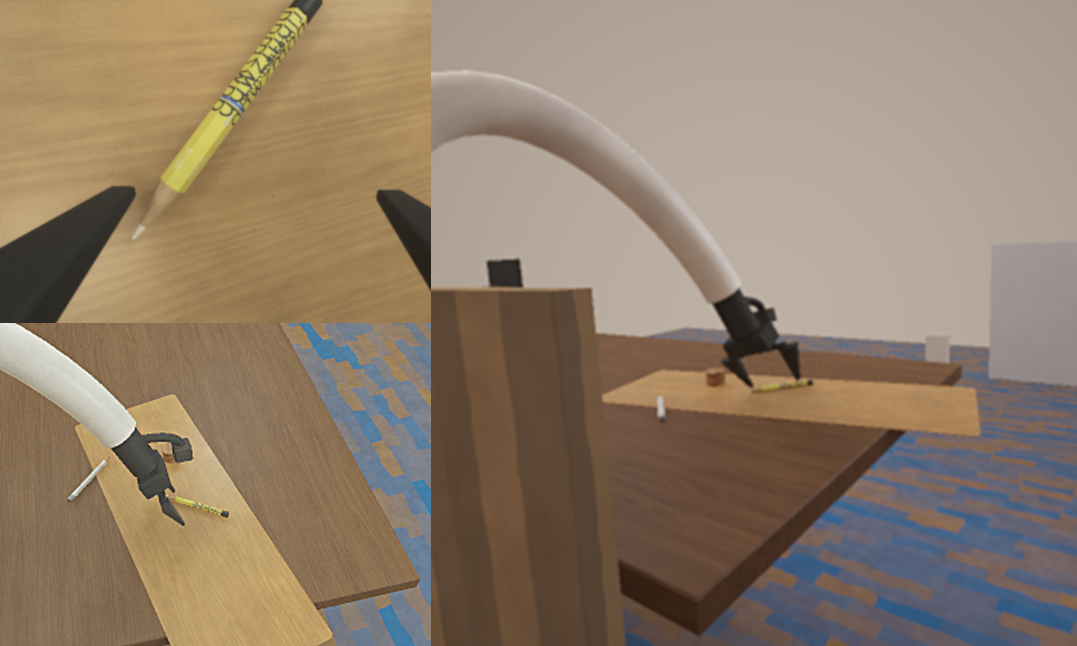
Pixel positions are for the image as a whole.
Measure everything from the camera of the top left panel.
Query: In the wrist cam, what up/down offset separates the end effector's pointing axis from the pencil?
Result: Up: 25 mm.
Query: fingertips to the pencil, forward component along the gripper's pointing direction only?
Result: 19 mm.
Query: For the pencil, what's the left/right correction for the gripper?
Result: Left: 9 mm.
